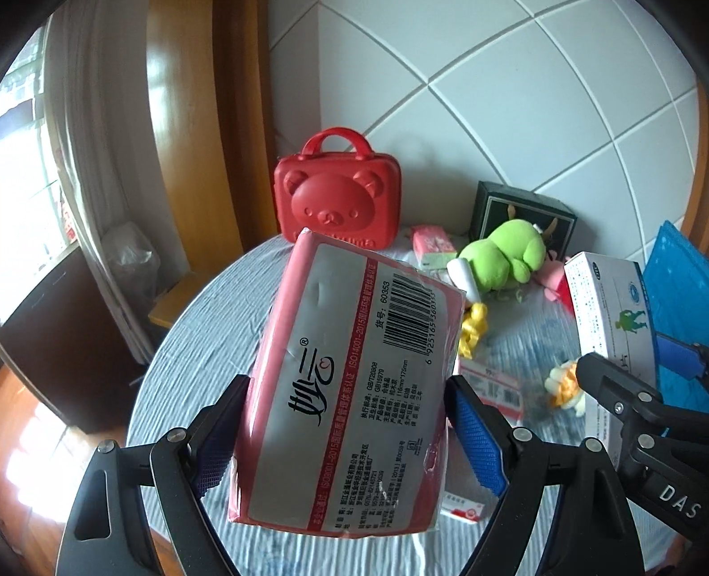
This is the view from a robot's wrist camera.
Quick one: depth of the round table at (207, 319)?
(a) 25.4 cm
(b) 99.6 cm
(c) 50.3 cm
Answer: c
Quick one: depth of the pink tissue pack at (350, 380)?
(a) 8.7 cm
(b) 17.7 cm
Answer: a
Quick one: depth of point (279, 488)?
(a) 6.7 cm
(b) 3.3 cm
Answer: a
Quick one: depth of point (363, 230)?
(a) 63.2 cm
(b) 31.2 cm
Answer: a
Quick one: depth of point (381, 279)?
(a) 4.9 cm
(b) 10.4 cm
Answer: b
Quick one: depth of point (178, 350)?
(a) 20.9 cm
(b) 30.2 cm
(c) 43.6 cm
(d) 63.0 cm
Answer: c
